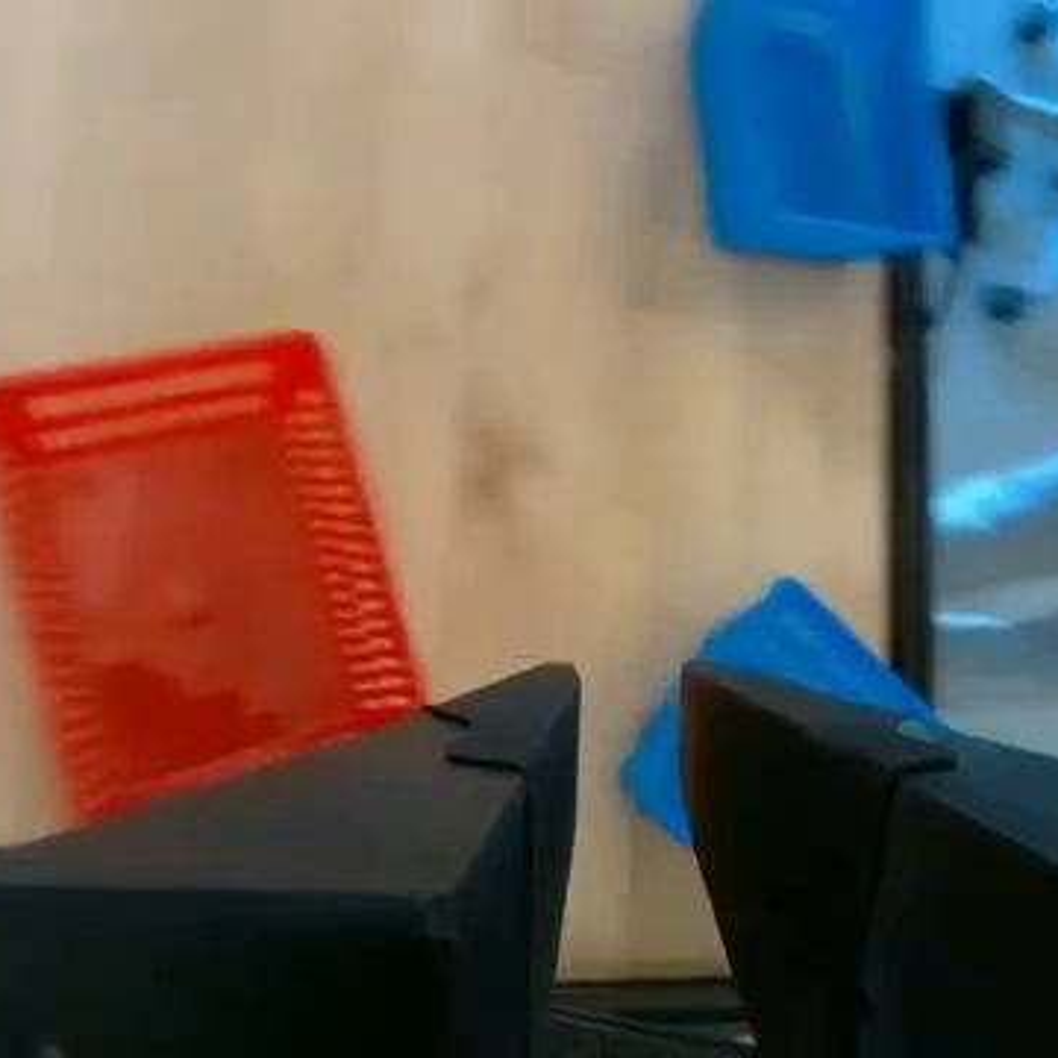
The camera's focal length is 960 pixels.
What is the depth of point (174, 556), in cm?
34.8
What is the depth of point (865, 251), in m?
0.476
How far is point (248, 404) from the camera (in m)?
0.366
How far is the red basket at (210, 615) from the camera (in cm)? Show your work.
Real span ≈ 12.8 cm
Opposite edges: (19, 606), (366, 504)
Span in pixels = √((366 − 19)² + (606 − 504)²) = 362 px
Depth = focal length × real span ÷ span in pixels = 960 × 12.8 ÷ 362 = 33.9 cm
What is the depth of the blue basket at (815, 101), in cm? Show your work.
Real span ≈ 12.3 cm
Opposite edges: (700, 137), (940, 115)
Span in pixels = √((940 − 700)² + (137 − 115)²) = 241 px
Depth = focal length × real span ÷ span in pixels = 960 × 12.3 ÷ 241 = 49.0 cm
